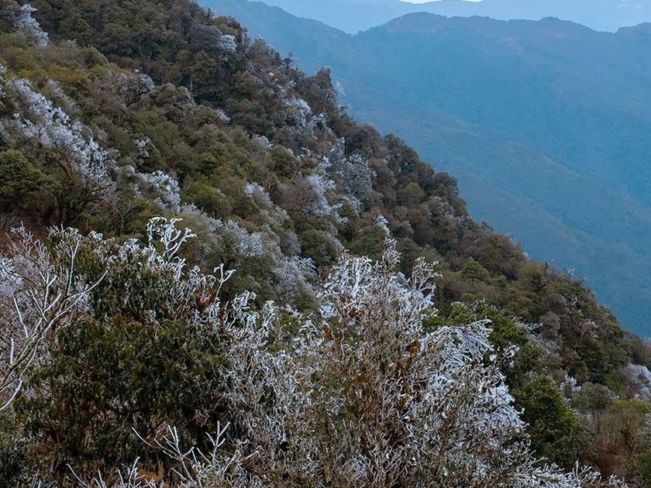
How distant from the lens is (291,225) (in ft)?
132

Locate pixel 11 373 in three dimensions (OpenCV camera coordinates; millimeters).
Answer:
(-1988, 830, 6322)

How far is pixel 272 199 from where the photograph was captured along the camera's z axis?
43273mm

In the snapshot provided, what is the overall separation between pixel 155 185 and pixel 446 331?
81.3ft

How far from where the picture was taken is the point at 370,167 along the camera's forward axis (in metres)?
59.8

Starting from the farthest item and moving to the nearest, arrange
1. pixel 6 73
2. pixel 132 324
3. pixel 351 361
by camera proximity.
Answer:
pixel 6 73 > pixel 132 324 > pixel 351 361

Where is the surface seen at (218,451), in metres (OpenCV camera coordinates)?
(-1.30, 2.62, 11.93)

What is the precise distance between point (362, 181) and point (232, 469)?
45869mm

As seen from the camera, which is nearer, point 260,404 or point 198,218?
point 260,404

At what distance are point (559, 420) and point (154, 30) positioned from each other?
41.4 metres

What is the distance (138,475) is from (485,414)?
194 inches

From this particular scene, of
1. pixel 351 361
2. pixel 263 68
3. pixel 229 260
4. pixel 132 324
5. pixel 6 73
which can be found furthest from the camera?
pixel 263 68

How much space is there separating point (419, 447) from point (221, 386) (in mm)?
4117

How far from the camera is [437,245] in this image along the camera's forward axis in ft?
168

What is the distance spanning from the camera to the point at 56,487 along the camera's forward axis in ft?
41.0

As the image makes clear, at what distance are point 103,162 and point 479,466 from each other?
26.1 metres

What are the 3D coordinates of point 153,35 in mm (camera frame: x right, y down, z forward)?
(-10161, -12672, 56096)

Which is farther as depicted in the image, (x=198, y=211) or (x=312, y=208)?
(x=312, y=208)

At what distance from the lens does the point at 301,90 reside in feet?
218

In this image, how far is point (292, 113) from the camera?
188ft

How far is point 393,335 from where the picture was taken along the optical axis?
10.4 m

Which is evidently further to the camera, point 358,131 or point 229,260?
point 358,131

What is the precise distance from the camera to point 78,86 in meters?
43.4
